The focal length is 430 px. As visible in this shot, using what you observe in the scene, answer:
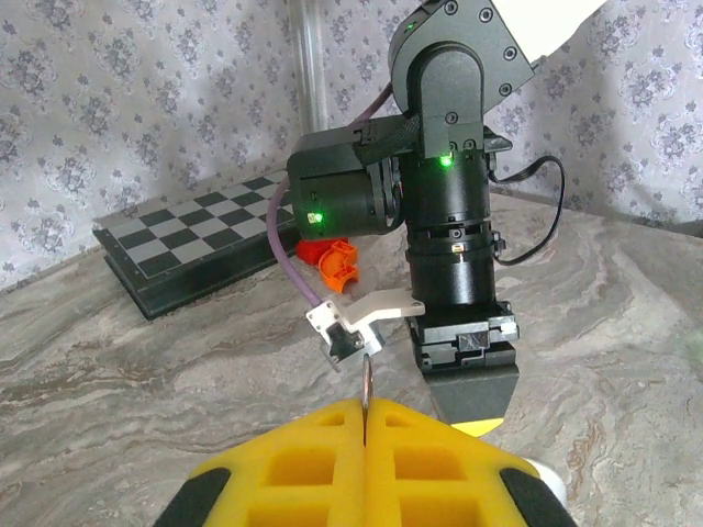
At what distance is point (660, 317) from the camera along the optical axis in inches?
17.30

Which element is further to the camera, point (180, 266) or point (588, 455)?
point (180, 266)

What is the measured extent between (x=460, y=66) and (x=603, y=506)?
29.6 centimetres

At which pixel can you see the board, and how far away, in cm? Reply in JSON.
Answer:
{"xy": [199, 235], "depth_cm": 54.0}

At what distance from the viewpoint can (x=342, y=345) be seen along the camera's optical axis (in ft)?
0.93

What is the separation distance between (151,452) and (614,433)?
1.191ft

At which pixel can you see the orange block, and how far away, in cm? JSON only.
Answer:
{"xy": [334, 261], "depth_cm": 52.7}

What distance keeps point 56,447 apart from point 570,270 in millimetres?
545

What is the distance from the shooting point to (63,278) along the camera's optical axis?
1.798 ft

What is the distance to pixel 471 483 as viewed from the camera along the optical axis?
0.06 metres

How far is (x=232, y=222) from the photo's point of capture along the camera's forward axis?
56.5 cm

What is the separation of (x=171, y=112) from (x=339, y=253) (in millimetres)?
379

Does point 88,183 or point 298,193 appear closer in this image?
point 298,193

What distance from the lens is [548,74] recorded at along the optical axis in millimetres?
648

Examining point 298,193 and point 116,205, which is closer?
point 298,193

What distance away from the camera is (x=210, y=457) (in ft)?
1.08

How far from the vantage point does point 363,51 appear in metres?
0.81

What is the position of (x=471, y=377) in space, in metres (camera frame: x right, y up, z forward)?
(0.069, -0.068, 0.258)

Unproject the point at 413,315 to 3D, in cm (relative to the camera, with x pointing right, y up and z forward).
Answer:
(3.5, -3.2, 27.0)
